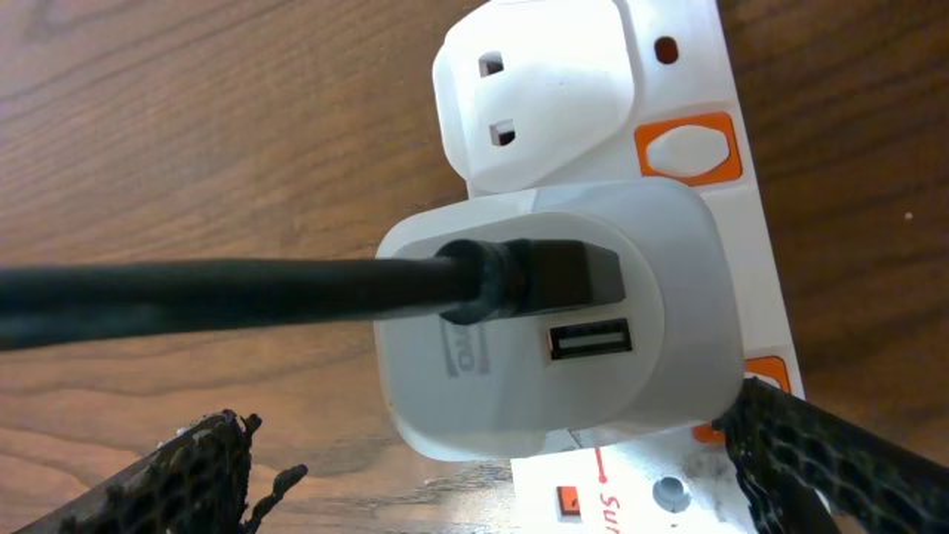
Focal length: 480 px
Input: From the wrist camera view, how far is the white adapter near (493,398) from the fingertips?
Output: 1.5 centimeters
